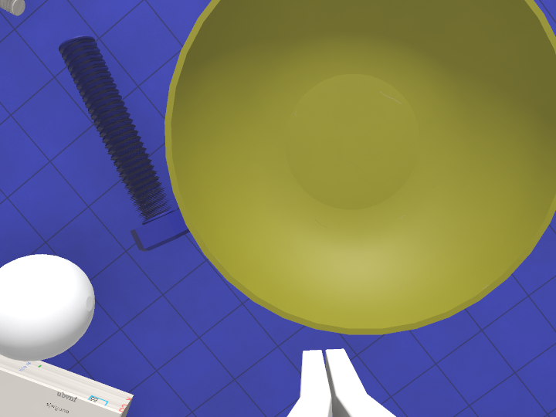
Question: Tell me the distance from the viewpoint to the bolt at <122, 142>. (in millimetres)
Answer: 228

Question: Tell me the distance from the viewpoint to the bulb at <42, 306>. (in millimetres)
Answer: 209

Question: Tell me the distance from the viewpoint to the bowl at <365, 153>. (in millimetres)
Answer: 245

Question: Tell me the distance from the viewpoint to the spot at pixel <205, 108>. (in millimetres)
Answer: 219

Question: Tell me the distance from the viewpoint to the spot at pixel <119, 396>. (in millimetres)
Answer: 259

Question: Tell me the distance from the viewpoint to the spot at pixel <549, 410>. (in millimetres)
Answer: 264

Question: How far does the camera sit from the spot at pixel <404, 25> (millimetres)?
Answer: 228

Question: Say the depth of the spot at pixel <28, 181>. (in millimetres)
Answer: 254

